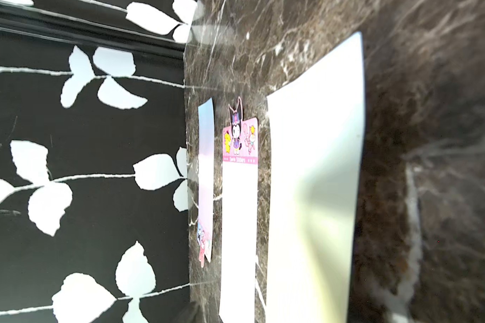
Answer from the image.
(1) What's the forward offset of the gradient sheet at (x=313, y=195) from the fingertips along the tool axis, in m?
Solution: 0.044
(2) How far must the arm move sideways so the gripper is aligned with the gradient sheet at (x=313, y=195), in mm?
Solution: 23 right
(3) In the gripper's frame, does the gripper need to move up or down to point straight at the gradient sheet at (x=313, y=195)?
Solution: up
